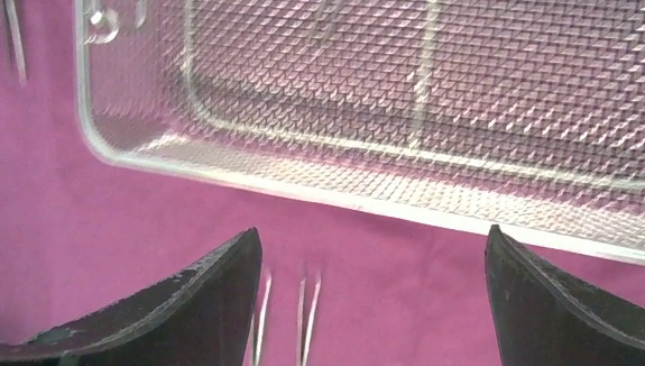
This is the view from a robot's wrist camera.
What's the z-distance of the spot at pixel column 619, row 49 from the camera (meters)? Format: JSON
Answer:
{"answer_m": 0.240}
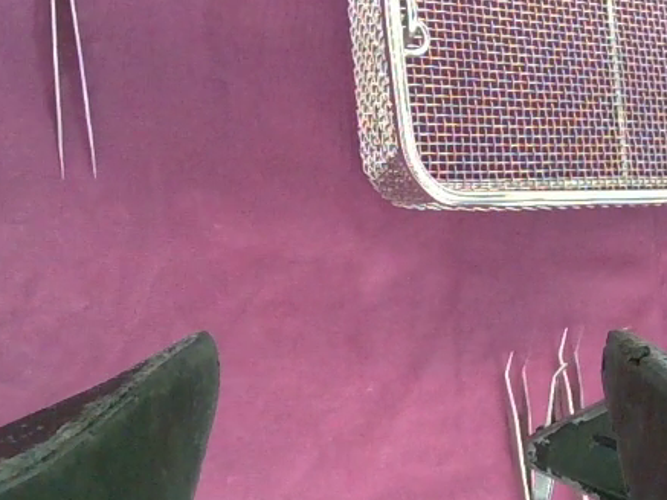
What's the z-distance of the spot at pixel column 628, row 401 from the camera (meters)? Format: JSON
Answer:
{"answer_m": 0.124}
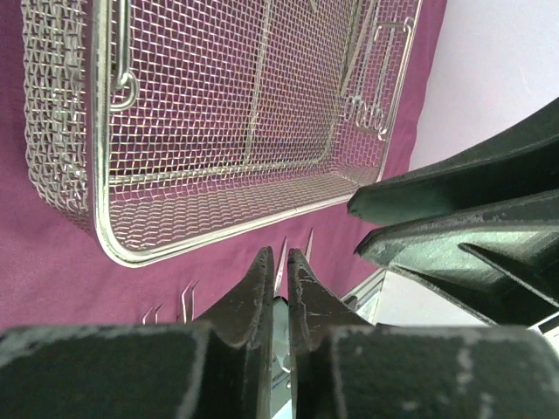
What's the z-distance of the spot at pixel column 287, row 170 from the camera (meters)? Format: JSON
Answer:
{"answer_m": 0.375}
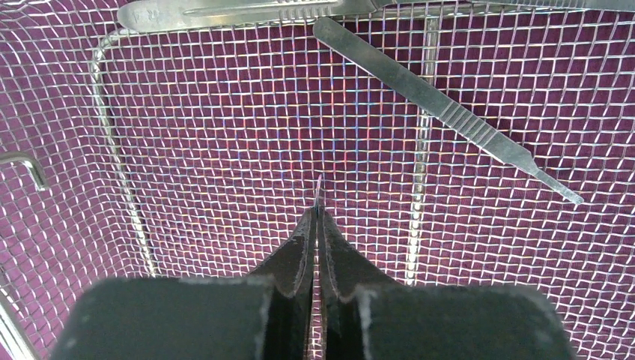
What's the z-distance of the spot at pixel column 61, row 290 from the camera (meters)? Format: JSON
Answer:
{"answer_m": 0.157}
